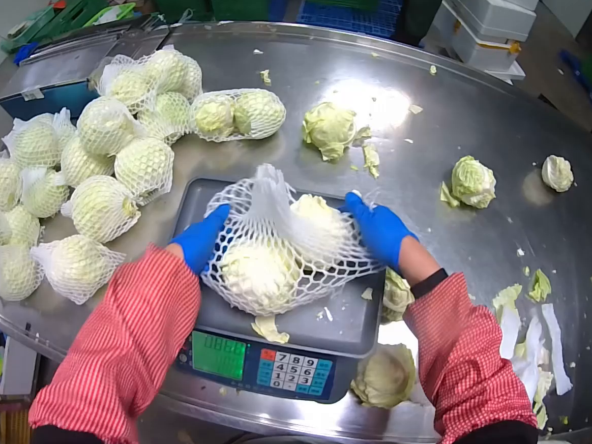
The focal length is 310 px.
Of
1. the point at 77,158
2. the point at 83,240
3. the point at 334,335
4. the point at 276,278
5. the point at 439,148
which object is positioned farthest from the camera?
the point at 439,148

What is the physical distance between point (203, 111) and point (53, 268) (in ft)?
1.448

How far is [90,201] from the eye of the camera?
20.02 inches

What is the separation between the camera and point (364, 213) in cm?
37.9

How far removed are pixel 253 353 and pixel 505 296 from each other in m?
0.531

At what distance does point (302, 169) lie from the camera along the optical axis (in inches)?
26.96

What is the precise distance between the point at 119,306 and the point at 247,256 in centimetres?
15.7

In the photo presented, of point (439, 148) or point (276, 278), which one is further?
point (439, 148)

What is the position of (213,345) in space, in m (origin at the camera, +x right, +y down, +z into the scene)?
(-0.129, 0.194, 0.451)

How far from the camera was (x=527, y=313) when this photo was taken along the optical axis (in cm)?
53.5

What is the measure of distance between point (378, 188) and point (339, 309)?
1.052 feet

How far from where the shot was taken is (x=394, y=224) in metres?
0.367

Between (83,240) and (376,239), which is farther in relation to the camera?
(83,240)

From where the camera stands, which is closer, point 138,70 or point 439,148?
point 138,70

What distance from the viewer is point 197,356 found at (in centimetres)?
45.6

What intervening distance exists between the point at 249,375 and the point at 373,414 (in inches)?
9.54

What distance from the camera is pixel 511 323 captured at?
49.5 cm

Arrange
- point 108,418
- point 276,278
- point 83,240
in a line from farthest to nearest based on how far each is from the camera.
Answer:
point 83,240
point 276,278
point 108,418

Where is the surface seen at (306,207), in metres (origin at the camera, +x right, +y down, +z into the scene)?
(0.013, -0.019, 0.398)

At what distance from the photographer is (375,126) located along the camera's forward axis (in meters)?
0.729

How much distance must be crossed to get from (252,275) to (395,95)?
0.674 m

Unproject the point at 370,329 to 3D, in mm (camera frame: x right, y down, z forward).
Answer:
(108, 149, 417)

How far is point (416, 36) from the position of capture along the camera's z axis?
1512 millimetres
